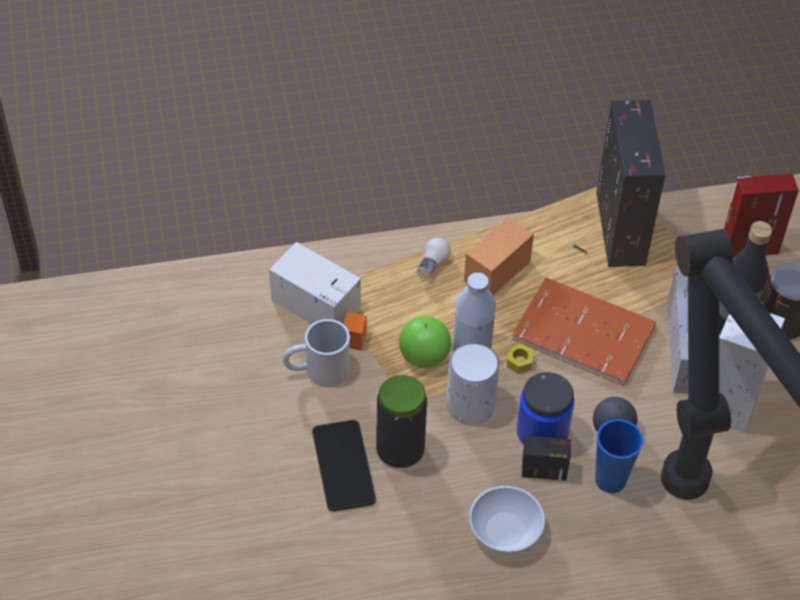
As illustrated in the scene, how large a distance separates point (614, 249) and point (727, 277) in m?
0.50

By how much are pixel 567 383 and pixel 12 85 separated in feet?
7.54

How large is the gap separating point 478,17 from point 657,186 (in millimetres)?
1979

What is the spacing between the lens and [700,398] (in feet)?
7.20

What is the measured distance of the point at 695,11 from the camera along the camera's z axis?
4370 mm

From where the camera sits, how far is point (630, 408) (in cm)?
236.5

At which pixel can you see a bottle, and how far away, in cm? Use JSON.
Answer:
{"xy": [474, 314], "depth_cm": 238.1}

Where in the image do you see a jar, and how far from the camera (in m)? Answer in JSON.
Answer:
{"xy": [401, 421], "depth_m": 2.264}

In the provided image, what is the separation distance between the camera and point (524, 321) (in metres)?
2.52

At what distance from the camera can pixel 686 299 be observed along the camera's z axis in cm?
246.0

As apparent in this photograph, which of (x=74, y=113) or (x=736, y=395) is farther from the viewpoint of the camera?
(x=74, y=113)

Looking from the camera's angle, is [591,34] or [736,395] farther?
[591,34]

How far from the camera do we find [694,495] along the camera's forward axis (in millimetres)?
2328

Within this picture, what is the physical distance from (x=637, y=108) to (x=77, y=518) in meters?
1.06

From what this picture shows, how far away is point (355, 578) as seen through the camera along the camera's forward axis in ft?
7.39

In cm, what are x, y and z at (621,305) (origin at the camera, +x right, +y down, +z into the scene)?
(35.2, 0.9, 256.1)

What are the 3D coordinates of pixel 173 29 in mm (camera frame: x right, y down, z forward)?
(-604, -721, 4290)

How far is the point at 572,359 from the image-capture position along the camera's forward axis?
2475 mm

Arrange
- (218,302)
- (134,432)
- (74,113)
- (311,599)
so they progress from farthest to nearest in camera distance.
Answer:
(74,113) > (218,302) > (134,432) > (311,599)
